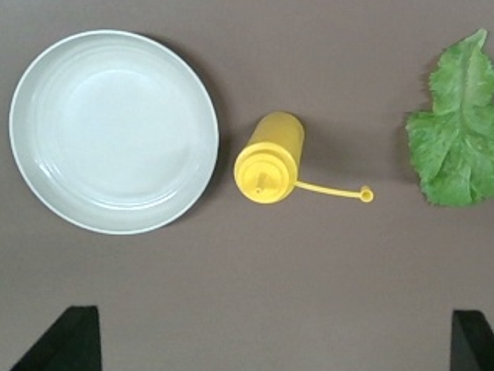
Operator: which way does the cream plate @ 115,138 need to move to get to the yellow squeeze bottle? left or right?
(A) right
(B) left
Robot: A
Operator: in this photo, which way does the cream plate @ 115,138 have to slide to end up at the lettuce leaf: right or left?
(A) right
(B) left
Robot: A
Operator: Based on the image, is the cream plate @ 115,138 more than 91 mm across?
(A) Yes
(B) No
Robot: A
